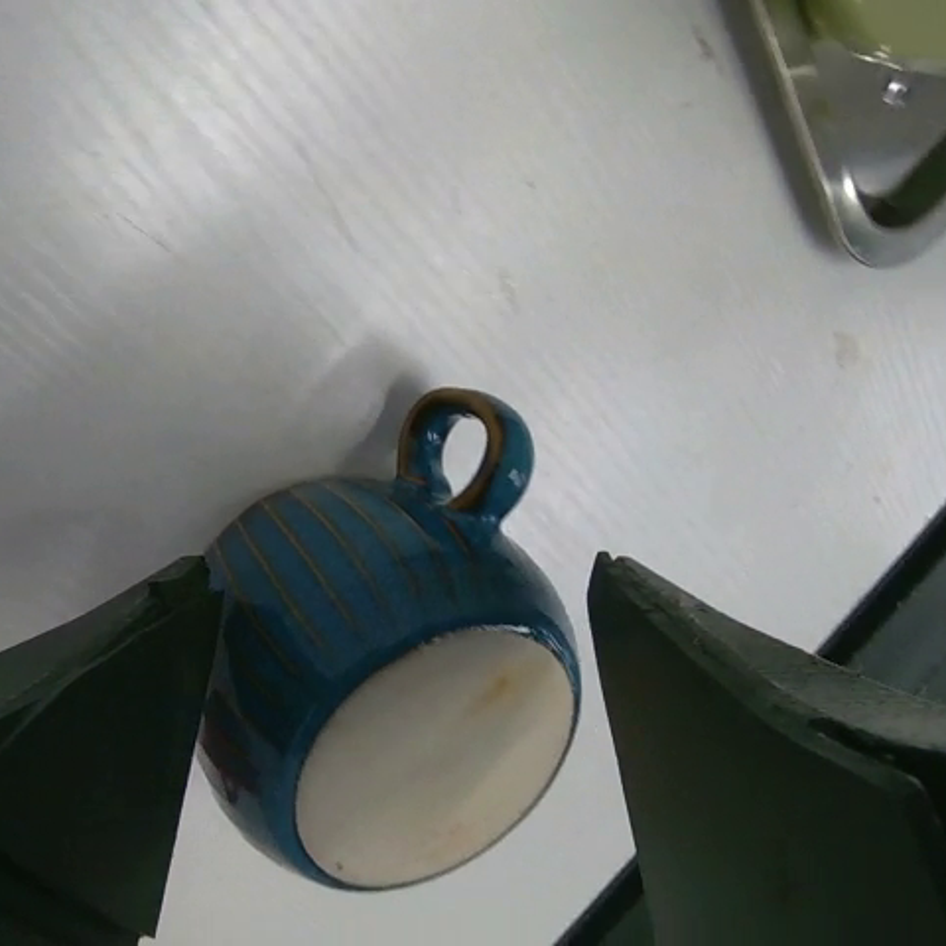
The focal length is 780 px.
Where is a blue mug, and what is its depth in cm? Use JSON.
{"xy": [393, 710], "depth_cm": 14.1}
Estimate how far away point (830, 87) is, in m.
0.207
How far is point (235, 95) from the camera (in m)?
0.147
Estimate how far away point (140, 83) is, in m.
0.140
